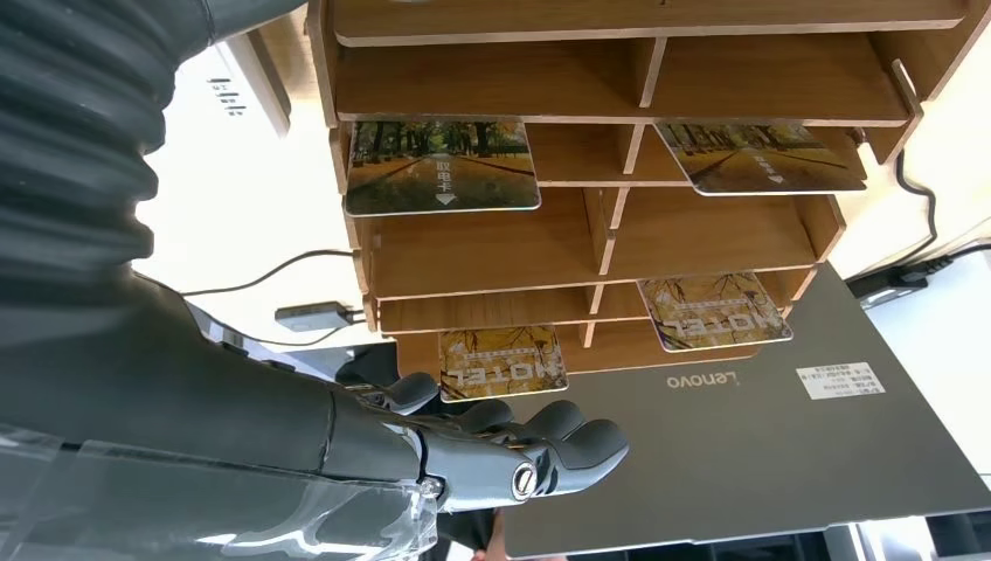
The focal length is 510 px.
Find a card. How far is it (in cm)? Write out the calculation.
Location: (500, 362)
Endpoints: (441, 368), (561, 354)
Span in pixels = sqrt((561 - 441)**2 + (368 - 354)**2) = 121 px
Real span ~ 5.2 cm
Distance from the camera = focal length * real span / span in pixels = 510 * 5.2 / 121 = 21.9 cm
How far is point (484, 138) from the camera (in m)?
0.153
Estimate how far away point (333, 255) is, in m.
0.411
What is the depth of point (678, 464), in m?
0.366
